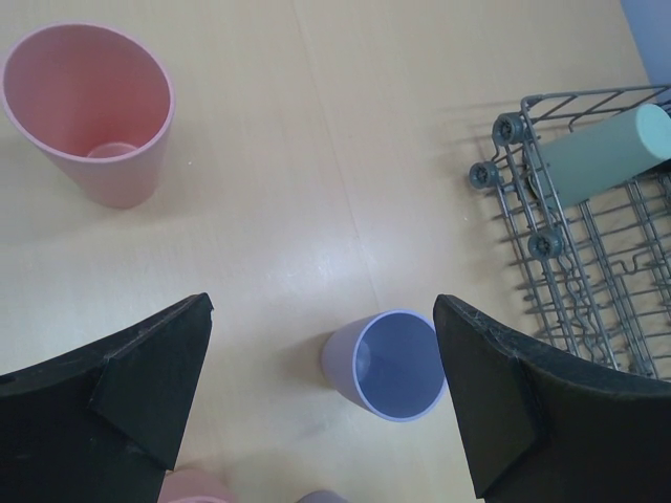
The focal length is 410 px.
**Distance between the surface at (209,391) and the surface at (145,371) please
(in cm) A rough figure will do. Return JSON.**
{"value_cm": 26}

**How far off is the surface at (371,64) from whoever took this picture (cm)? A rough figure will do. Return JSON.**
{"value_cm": 46}

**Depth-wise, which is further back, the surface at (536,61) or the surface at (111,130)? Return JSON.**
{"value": "surface at (536,61)"}

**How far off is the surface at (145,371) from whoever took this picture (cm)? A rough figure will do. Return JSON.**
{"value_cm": 10}

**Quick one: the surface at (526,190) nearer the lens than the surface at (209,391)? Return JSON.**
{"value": false}

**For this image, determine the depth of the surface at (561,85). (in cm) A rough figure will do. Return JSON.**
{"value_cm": 58}

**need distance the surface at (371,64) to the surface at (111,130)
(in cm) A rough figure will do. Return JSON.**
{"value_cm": 29}

